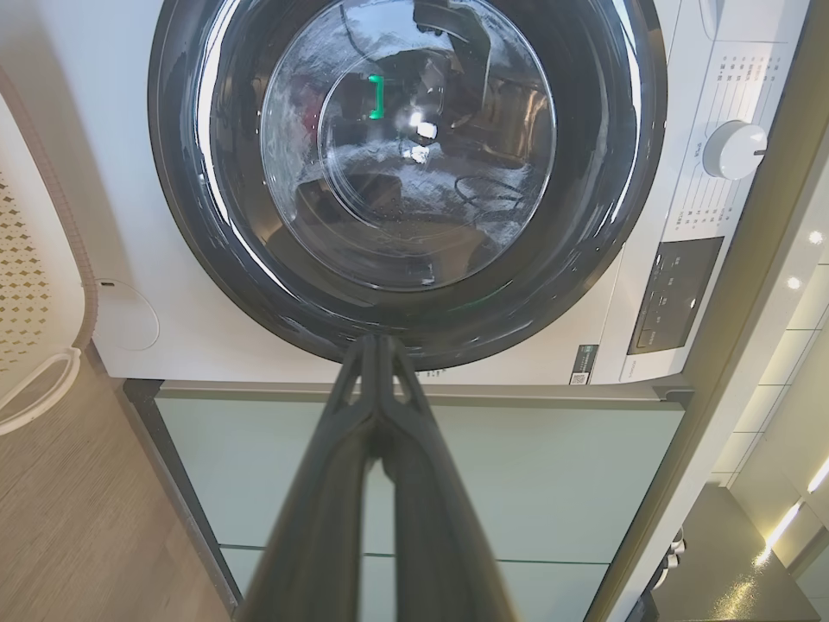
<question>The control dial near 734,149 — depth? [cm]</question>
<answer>40.6 cm</answer>
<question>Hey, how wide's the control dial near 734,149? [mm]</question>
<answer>58 mm</answer>
